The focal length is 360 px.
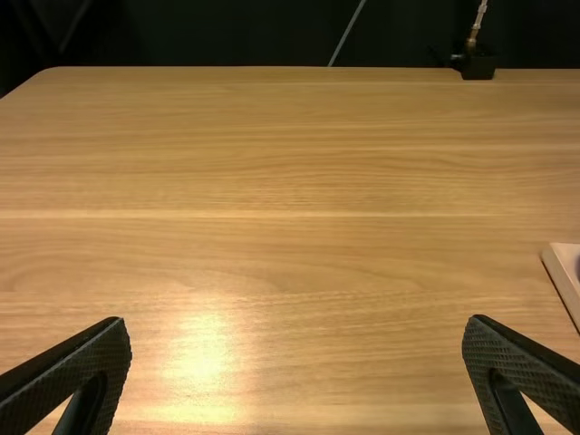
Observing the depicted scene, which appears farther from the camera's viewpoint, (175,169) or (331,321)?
(175,169)

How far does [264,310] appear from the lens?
242 mm

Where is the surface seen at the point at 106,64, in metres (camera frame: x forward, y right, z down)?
(0.622, -0.331, -0.268)

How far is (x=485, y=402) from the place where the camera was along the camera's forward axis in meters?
0.07

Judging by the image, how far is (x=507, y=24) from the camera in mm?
571

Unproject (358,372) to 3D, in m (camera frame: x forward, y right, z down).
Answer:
(0.210, 0.039, 0.093)

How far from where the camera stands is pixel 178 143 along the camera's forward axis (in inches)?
15.73

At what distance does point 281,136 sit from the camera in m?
0.41

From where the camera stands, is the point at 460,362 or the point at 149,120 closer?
the point at 460,362

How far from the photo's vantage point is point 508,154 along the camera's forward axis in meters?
0.39

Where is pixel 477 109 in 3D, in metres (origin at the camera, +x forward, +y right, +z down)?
(0.464, 0.243, -0.141)

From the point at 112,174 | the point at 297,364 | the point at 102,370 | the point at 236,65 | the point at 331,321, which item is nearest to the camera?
the point at 102,370

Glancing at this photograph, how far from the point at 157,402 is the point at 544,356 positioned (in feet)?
0.65

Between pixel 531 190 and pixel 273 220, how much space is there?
250 millimetres

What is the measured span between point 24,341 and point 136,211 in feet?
0.42

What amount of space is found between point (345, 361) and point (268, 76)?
0.45 metres

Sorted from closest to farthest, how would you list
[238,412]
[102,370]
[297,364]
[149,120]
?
[102,370], [238,412], [297,364], [149,120]

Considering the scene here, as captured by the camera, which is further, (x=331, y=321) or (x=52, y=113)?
(x=52, y=113)

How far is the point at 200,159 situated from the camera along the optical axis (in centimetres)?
37.6

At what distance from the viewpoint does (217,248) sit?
0.28 meters

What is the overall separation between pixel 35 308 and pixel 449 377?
0.27 m

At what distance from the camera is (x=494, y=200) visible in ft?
1.07

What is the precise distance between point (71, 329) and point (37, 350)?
0.02m
